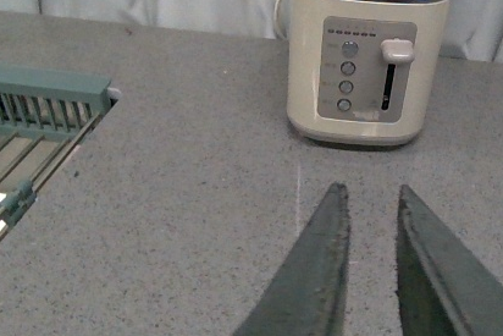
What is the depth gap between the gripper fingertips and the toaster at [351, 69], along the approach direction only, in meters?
Roughly 0.34 m.
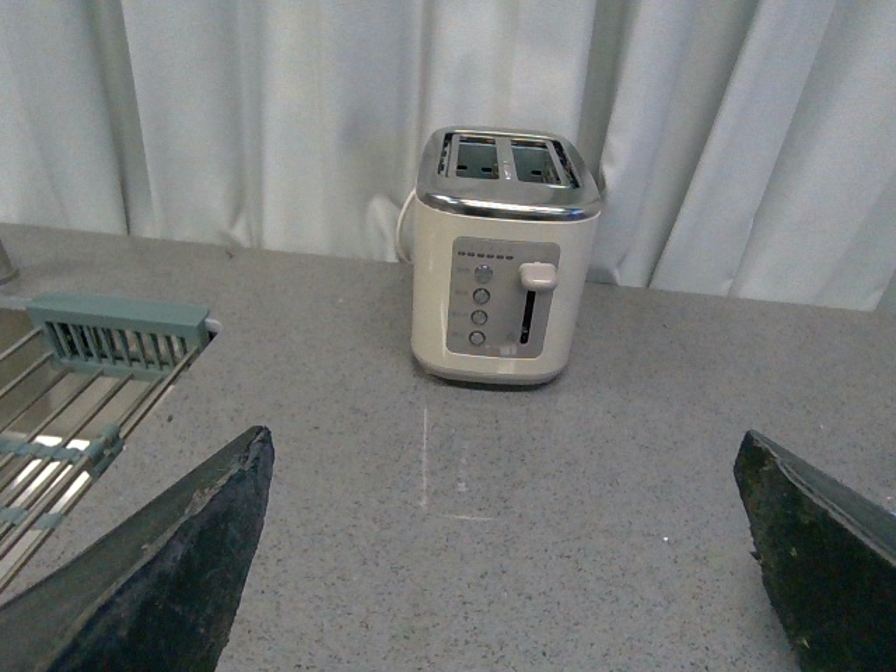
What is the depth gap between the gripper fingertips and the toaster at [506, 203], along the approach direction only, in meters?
Roughly 0.34 m.
